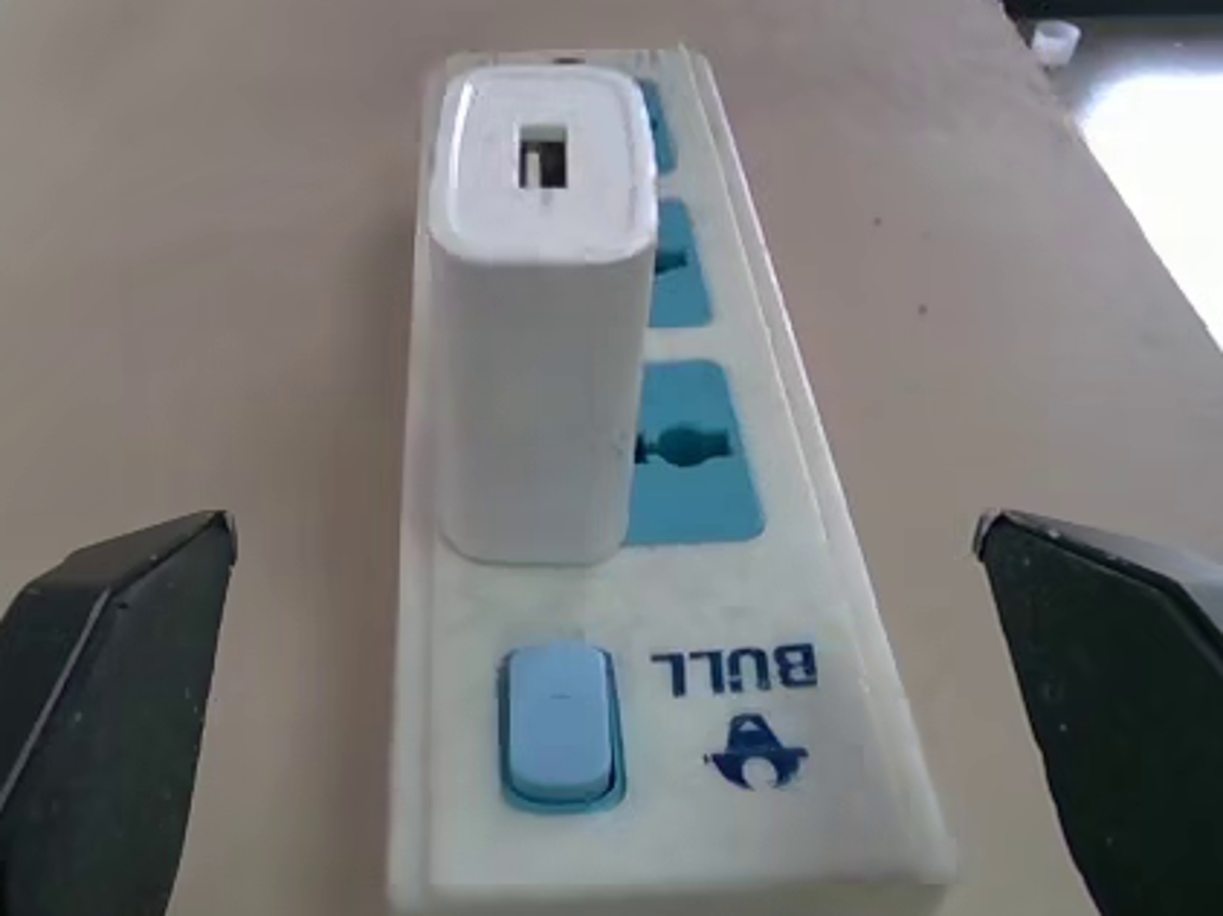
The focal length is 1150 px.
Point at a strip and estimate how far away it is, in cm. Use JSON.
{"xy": [798, 639], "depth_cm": 12.7}
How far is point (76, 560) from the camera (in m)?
0.089
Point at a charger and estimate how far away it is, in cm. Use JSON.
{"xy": [540, 326], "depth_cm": 11.1}
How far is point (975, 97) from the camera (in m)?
0.261
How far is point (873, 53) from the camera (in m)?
0.276
